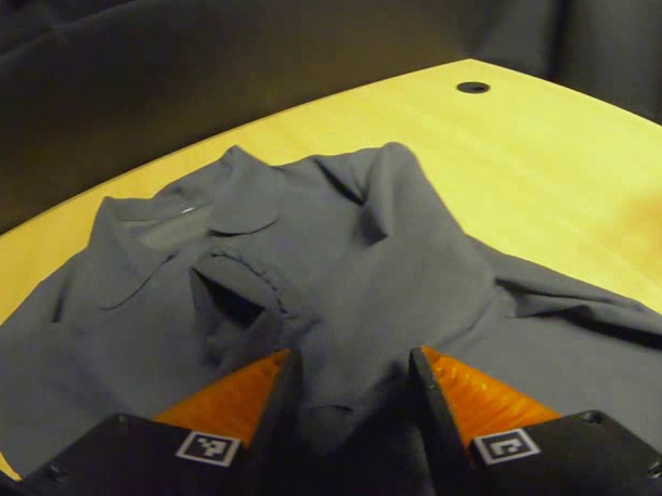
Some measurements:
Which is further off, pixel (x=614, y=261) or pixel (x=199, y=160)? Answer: pixel (x=199, y=160)
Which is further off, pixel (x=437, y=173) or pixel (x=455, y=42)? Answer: pixel (x=455, y=42)
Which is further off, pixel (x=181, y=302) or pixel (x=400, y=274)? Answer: pixel (x=181, y=302)
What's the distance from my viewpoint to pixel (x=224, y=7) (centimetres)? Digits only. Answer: 29.3
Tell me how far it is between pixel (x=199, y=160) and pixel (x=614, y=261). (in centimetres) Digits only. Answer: 45.2
